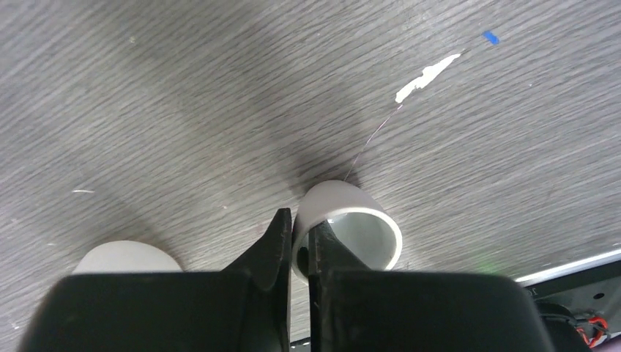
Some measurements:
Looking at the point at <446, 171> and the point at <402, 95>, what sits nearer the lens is the point at <402, 95>.
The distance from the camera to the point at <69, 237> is 17.6cm.
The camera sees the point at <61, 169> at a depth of 15.1cm.
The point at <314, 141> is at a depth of 14.5cm.
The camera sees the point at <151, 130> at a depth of 14.0cm.
